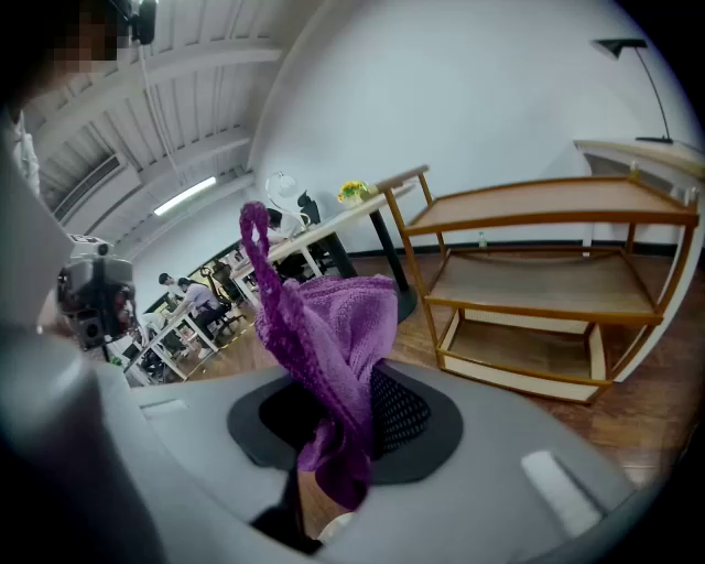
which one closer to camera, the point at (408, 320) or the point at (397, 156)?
The point at (408, 320).
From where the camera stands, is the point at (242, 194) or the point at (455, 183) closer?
The point at (455, 183).
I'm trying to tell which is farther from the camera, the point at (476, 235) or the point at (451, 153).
The point at (476, 235).
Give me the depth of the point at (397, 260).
1.139 m.
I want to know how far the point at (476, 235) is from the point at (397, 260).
0.701 m.
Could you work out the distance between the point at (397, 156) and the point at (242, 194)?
3.632 m.
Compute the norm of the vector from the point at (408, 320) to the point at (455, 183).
1.042 m.
